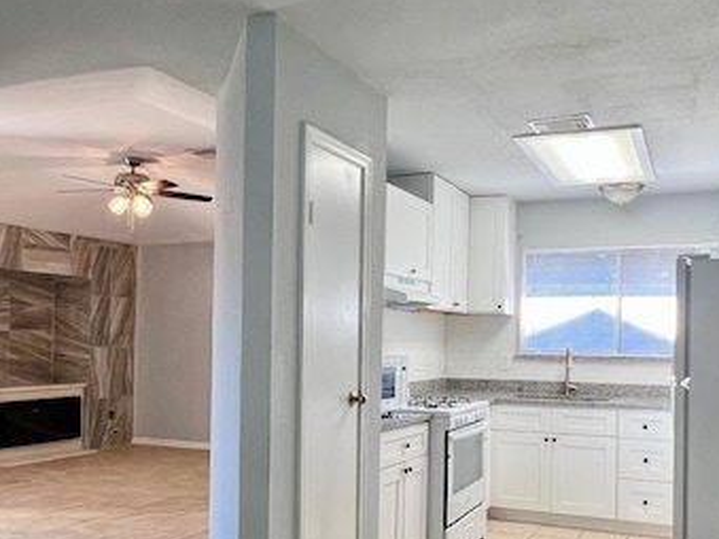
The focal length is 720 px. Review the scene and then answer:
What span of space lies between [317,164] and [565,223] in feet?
10.5

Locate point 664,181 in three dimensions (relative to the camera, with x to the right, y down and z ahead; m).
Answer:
(2.08, -0.59, 4.81)

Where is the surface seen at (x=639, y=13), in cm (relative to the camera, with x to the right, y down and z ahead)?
(97, -88, 251)

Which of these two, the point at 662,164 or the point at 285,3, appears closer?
the point at 285,3

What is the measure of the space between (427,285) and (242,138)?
210 cm

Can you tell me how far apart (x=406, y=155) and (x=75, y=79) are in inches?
72.2

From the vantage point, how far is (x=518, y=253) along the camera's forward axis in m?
5.69

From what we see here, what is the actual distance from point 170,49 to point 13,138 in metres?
2.12

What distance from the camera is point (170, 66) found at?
3227 millimetres

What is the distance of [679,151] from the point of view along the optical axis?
161 inches

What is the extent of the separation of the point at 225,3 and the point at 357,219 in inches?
38.2

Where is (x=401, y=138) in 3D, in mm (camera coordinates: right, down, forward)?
(252, -715, 4140)

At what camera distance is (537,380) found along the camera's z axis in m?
5.50

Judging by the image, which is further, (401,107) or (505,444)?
(505,444)

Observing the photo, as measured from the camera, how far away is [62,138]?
4721mm

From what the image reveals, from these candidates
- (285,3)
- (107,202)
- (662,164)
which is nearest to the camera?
(285,3)

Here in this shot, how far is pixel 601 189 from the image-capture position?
491cm

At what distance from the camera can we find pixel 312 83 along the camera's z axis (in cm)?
290

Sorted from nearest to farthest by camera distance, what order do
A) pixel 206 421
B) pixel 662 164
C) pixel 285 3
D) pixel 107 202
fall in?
pixel 285 3
pixel 662 164
pixel 107 202
pixel 206 421

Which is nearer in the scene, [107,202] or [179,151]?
[179,151]

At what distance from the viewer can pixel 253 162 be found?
2.67m

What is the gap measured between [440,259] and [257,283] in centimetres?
245

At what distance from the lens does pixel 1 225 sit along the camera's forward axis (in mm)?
7347
